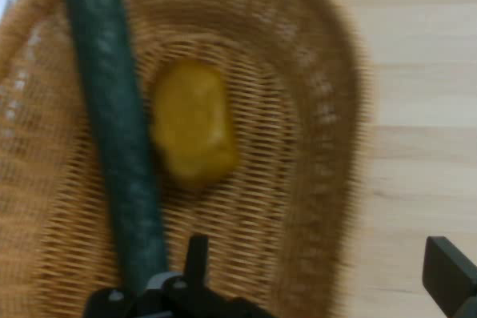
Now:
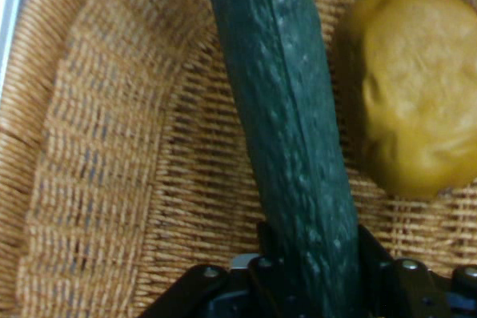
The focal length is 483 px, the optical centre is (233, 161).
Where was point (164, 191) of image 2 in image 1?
[69, 170]
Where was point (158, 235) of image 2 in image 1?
[61, 197]
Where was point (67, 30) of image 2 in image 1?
[10, 60]
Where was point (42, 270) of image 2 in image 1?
out of view
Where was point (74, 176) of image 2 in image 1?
[5, 152]
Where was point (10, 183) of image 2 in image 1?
out of view
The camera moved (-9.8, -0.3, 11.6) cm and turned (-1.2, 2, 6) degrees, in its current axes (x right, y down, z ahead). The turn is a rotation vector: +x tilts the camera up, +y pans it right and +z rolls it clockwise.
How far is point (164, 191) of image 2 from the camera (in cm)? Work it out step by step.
Same point in image 1: (69, 170)
Lens distortion: small
Without the rotation = (69, 170) rotated by (1.2, -2, -6) degrees = (51, 178)
Disparity in x = 51 - 164 = -113 px
Pixels from centre = 51 - 233 = -182 px
Depth = (focal length * move right - pixels from centre * move ahead) / disparity = (483 * (-9.8) - (-182) * 11.6) / (-113) = (-4733.4 - (-2111.2)) / (-113) = -2622.2 / (-113) = 23.2 cm
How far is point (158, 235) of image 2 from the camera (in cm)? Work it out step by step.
Same point in image 1: (61, 197)
Lens distortion: small
Without the rotation = (61, 197) rotated by (1.2, -2, -6) degrees = (46, 206)
Disparity in x = 46 - 158 = -112 px
Pixels from centre = 46 - 233 = -187 px
Depth = (focal length * move right - pixels from centre * move ahead) / disparity = (483 * (-9.8) - (-187) * 11.6) / (-112) = (-4733.4 - (-2169.2)) / (-112) = -2564.2 / (-112) = 22.9 cm
